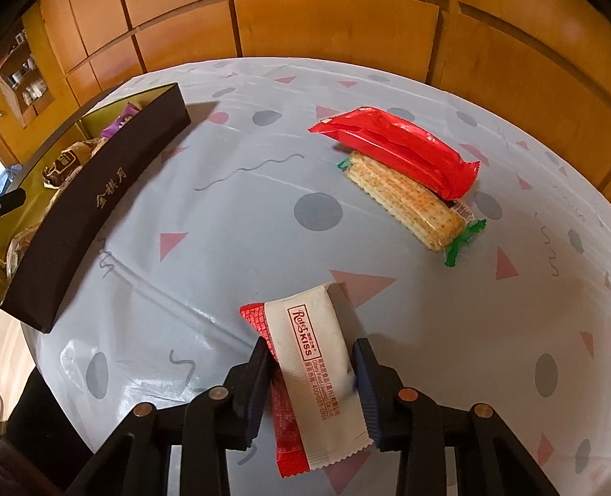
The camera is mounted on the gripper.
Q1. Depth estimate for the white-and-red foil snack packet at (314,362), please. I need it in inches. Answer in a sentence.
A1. Relative to the camera, the white-and-red foil snack packet at (314,362) sits at a depth of 4 inches.

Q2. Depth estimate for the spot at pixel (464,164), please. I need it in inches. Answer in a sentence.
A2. Relative to the camera, the spot at pixel (464,164) sits at a depth of 6 inches.

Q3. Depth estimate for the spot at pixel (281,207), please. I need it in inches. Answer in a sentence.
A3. Relative to the camera, the spot at pixel (281,207) sits at a depth of 7 inches.

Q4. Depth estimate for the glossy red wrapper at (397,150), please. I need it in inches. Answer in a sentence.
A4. Relative to the camera, the glossy red wrapper at (397,150) sits at a depth of 6 inches.

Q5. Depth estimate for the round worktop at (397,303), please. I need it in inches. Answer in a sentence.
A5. Relative to the camera, the round worktop at (397,303) sits at a depth of 5 inches.

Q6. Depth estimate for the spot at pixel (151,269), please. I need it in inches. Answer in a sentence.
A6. Relative to the camera, the spot at pixel (151,269) sits at a depth of 6 inches.

